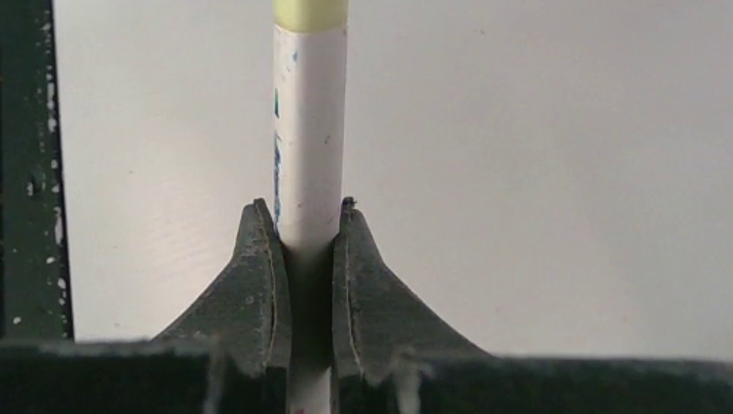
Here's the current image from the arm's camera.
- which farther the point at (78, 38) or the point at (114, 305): point at (78, 38)
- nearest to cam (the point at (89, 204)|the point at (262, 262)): point at (262, 262)
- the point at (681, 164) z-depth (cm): 33.0
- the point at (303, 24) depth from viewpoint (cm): 9.7
